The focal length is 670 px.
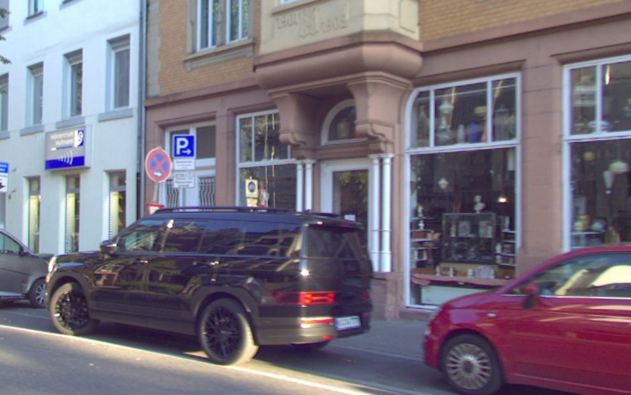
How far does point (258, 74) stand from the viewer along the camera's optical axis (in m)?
12.1

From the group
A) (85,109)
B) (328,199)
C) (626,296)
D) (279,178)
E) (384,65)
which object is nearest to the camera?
(626,296)

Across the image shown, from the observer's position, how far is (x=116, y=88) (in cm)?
1753

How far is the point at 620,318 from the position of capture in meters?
5.90

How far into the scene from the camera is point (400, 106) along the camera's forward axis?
11.9 meters

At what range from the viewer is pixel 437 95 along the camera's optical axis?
573 inches

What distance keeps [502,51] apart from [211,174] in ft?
22.3

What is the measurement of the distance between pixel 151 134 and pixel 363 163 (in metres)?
6.09

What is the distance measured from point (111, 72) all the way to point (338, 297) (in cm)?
1232

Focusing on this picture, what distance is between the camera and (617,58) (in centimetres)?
1014

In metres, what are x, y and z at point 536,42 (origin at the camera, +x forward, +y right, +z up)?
(10.67, 3.19, 2.23)

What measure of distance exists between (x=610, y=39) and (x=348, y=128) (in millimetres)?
4487

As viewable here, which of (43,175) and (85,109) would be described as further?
(43,175)

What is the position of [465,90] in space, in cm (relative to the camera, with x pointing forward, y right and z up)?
(1179, 242, 171)

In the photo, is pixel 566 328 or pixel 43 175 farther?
pixel 43 175

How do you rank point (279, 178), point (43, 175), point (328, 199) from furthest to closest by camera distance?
point (43, 175)
point (279, 178)
point (328, 199)

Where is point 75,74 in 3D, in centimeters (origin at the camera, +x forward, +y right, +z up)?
(1907, -706, 353)

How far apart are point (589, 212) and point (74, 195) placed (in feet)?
42.5

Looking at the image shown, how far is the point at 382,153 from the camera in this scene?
11.8 meters

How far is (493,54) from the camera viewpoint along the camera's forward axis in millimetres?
11030

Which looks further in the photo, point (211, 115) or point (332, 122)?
point (211, 115)

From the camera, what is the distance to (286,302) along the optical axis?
23.0 feet

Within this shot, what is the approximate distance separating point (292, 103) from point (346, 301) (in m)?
5.58
